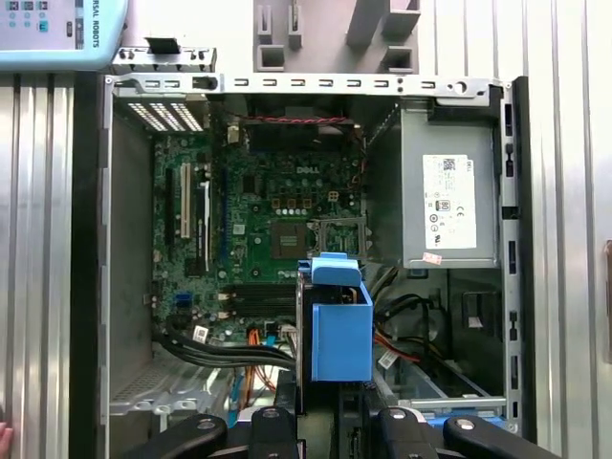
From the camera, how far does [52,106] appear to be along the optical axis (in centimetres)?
46.1

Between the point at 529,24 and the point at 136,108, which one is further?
the point at 529,24

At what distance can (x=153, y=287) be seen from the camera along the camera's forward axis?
43.0 centimetres

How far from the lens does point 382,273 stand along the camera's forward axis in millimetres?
452

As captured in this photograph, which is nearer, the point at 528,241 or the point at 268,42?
the point at 528,241

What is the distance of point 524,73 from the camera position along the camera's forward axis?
48.0 centimetres

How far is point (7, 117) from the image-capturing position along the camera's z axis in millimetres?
457

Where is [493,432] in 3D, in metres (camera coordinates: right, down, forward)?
(0.050, 0.053, 0.101)

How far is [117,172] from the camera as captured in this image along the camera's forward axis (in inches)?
13.91

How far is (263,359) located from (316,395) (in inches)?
10.20

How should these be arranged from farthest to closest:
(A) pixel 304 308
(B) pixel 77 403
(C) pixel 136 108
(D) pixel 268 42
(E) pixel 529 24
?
(E) pixel 529 24 > (D) pixel 268 42 > (C) pixel 136 108 > (B) pixel 77 403 > (A) pixel 304 308

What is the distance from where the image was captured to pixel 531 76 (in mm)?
481

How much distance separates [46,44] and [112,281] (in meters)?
0.31

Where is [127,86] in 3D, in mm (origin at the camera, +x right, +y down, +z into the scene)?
(-147, -121, 309)

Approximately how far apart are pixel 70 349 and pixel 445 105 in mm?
345

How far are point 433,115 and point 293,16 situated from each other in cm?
24.0

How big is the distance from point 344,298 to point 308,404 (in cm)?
3.9

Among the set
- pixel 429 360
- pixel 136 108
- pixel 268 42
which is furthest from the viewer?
pixel 268 42

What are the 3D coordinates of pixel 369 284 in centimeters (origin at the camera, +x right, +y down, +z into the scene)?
(7.6, 6.1, 45.3)

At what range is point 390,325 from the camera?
454 mm

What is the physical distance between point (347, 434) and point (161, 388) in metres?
0.27

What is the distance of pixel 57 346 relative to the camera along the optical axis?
1.465 ft

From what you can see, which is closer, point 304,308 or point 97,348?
point 304,308
